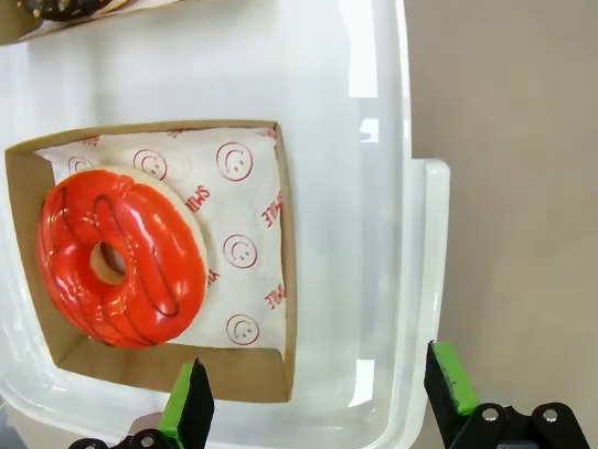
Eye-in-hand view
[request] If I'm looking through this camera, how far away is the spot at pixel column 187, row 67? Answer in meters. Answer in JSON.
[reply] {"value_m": 0.168}
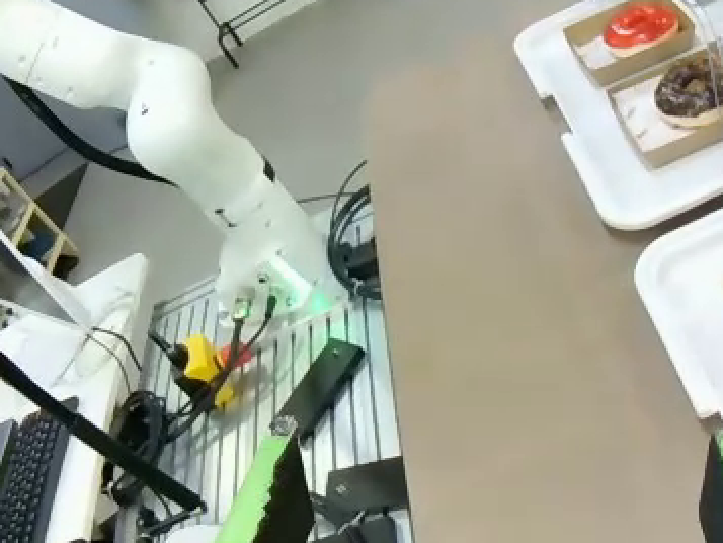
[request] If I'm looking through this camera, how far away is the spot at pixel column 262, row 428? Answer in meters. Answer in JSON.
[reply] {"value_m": 0.962}
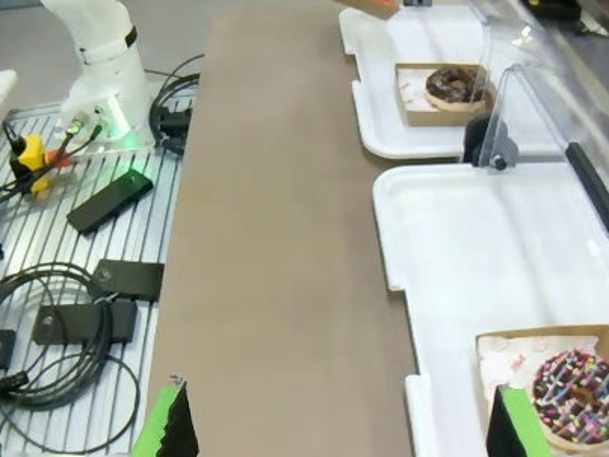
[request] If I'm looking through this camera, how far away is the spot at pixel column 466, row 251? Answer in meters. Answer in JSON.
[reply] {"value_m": 0.579}
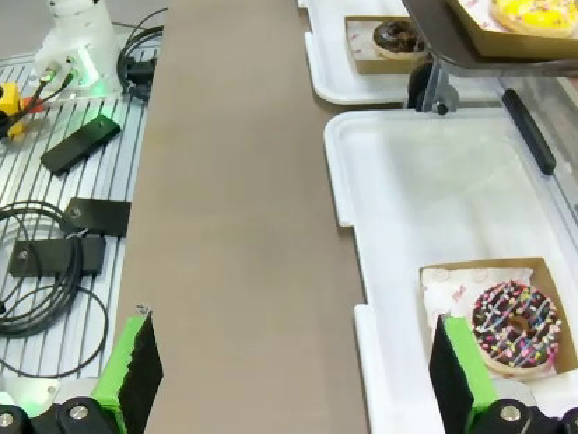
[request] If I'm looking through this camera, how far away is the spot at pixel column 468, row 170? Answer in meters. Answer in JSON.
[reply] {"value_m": 0.606}
